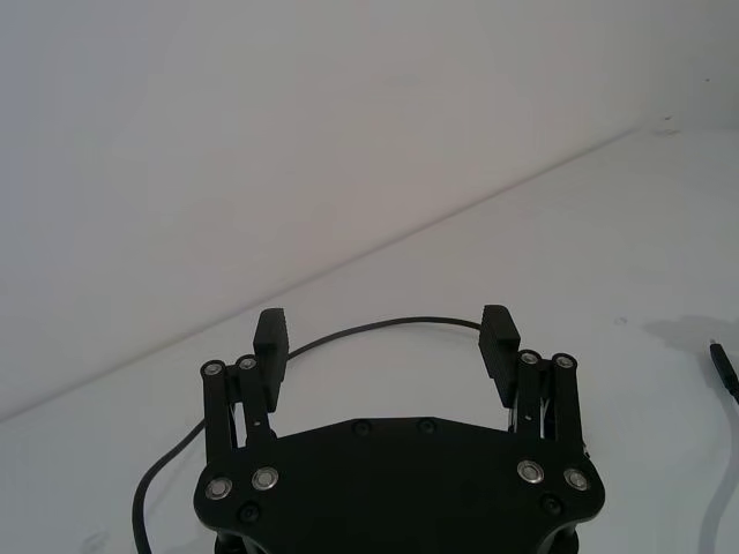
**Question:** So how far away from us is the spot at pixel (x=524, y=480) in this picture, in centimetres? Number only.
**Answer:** 9.9

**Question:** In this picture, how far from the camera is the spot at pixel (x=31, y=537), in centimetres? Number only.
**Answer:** 29.1

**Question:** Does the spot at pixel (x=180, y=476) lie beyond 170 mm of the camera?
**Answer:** yep

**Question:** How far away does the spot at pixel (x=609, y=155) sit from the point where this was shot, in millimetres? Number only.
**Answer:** 627

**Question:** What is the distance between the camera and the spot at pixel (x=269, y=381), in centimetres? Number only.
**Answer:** 14.7

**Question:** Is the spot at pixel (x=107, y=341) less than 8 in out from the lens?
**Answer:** nope

